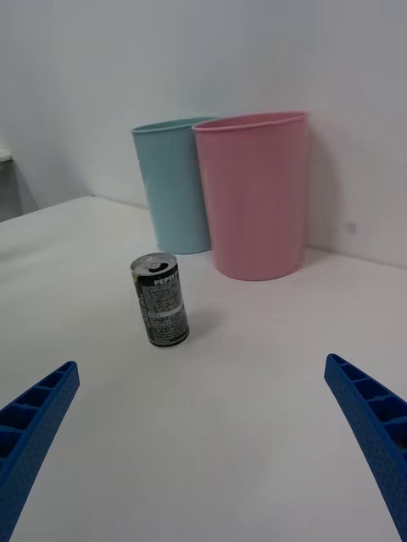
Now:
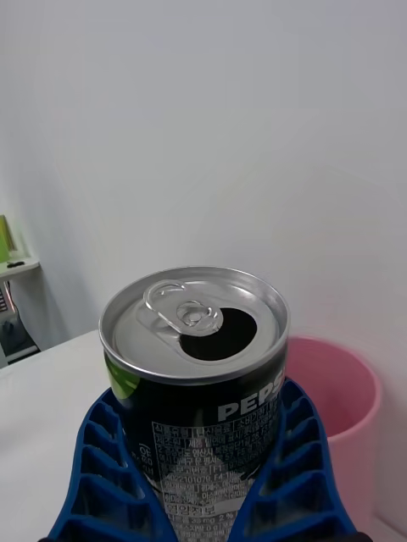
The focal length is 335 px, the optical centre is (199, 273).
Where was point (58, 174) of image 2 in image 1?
[31, 36]
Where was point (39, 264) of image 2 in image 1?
[11, 157]
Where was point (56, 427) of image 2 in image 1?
[60, 241]
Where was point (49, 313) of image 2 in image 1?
[23, 209]
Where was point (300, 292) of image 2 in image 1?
[258, 78]
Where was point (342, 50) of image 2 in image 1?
out of view
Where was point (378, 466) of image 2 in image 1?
[308, 203]
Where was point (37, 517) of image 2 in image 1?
[62, 274]
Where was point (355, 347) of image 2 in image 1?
[295, 109]
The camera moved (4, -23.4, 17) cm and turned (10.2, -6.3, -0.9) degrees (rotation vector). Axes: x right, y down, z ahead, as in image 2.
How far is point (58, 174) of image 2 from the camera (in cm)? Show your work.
In image 1: (31, 36)
Lens distortion: too large to triangulate
Depth ≈ 96.0 cm
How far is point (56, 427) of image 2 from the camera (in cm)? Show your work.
In image 1: (60, 241)
Lens distortion: small
Without the rotation = (60, 241) rotated by (-10.2, 6.3, 0.9) degrees = (102, 299)
Disparity in y = 299 - 427 = -128 px
Pixels from centre = 299 - 273 = 26 px
Depth = (focal length · move down - pixels from centre · move ahead) / disparity = (335 · (-23.4) - 26 · 17) / (-128) = (-7839 - 442) / (-128) = -8281 / (-128) = 64.7 cm
